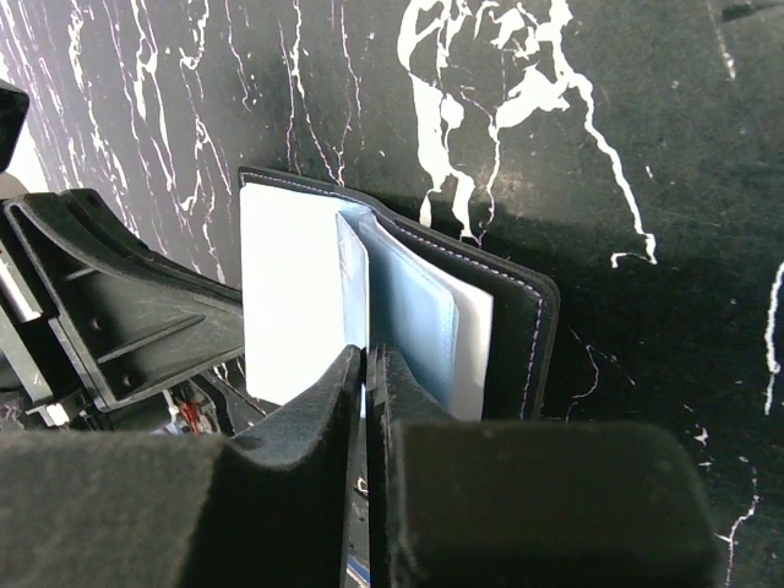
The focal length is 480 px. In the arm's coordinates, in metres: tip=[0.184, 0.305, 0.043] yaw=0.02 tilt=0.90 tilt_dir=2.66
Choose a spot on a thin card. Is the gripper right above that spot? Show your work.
Thin card: at (352, 282)
Going straight down, the gripper lands at: (366, 352)
Offset right in the picture ≈ -0.027 m
Offset up in the picture ≈ 0.010 m
Picture right, in the arm's axes = (cos(yaw), sin(yaw)) = (cos(0.02), sin(0.02)) = (1.000, 0.020)
Picture up, in the arm's axes = (-sin(yaw), cos(yaw)) = (-0.020, 1.000)
Move = offset right * picture right + offset up * picture up = -0.027 * (1.000, 0.020) + 0.010 * (-0.020, 1.000) = (-0.027, 0.009) m
New position = tip + move = (0.184, 0.305) + (-0.027, 0.009) = (0.157, 0.314) m
Length of the move = sqrt((-0.027)^2 + 0.009^2) = 0.028 m
Lined up (within 0.02 m)? 0.028 >= 0.02, so no
